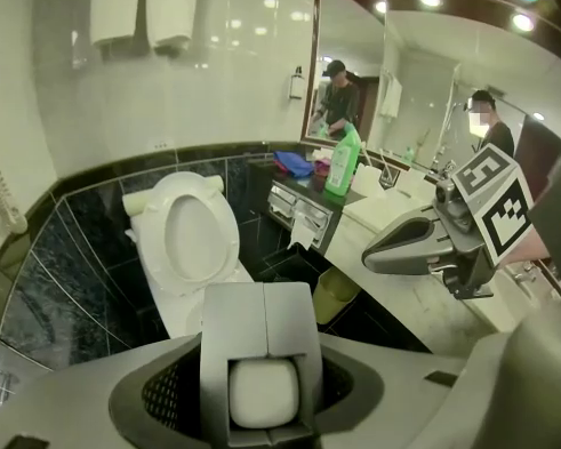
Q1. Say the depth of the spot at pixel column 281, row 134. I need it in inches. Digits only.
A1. 35.3

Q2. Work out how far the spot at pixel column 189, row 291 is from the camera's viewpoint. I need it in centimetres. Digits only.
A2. 57.7

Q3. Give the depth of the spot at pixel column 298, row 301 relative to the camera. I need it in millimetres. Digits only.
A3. 85

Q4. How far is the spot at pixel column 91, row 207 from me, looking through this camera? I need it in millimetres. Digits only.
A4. 420

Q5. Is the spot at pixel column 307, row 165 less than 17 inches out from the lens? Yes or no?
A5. no

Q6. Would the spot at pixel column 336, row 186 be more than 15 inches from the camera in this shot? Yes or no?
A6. yes

